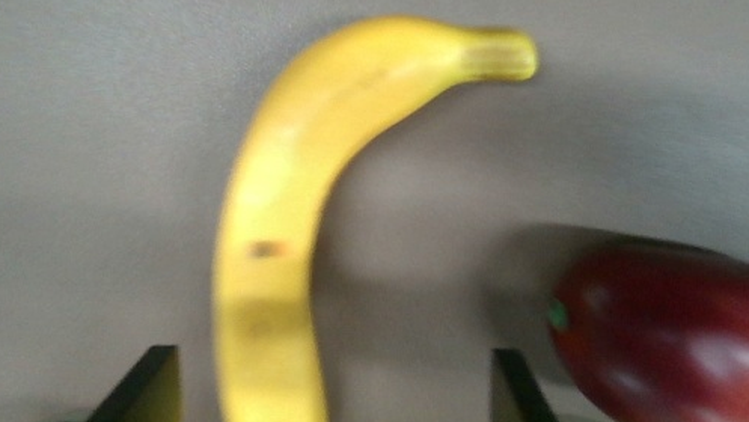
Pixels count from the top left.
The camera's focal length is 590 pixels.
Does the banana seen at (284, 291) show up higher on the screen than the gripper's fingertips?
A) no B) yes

B

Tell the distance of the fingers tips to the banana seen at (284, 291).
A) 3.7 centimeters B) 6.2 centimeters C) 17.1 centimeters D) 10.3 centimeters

A

